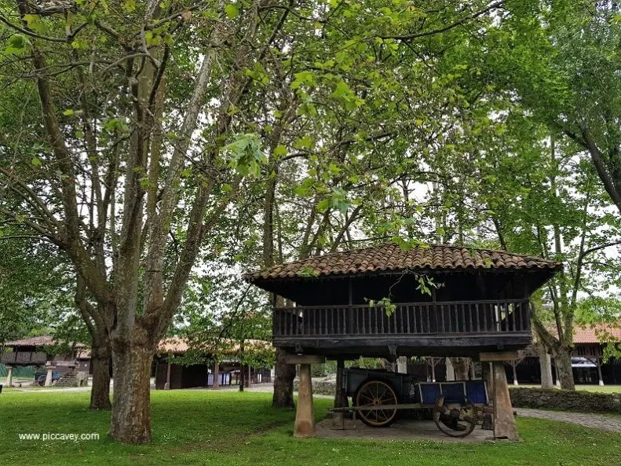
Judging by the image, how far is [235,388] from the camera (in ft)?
116

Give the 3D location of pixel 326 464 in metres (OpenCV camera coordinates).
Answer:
(0.26, 3.89, 8.41)

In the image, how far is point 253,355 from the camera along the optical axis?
54.1 ft

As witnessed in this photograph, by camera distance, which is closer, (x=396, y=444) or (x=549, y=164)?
(x=396, y=444)

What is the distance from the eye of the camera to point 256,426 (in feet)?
42.6

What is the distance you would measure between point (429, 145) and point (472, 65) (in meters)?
7.33

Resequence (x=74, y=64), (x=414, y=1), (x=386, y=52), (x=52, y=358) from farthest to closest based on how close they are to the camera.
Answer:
(x=52, y=358)
(x=386, y=52)
(x=414, y=1)
(x=74, y=64)

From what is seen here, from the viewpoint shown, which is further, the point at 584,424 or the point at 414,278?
the point at 584,424

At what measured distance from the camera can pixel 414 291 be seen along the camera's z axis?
11.9 metres

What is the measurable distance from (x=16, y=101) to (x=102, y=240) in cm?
379

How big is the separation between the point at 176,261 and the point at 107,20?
702cm

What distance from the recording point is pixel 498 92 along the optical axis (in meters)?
13.8

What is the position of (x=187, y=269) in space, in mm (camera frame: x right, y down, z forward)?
(-2307, 691, 9359)

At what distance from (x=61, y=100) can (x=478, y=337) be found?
34.3 feet

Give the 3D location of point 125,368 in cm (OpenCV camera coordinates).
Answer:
(-336, 245, 906)

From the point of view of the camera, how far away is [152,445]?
9094 mm

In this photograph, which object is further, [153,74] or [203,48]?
[153,74]

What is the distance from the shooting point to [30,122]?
11750mm

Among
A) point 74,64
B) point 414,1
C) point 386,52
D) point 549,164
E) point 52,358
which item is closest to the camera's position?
point 74,64

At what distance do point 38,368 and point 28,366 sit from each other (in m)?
1.67

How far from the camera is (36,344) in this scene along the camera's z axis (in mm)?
36125

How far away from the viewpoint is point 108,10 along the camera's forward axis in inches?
249

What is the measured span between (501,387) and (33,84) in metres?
11.3
